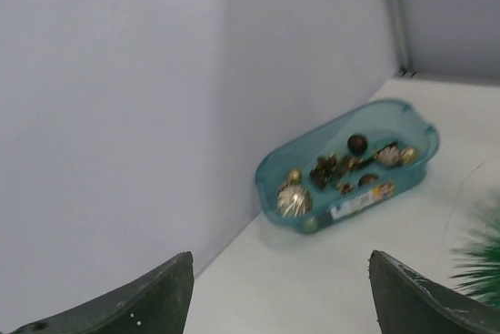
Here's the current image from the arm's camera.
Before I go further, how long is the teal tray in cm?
37.2 cm

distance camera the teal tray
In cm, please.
80.0 cm

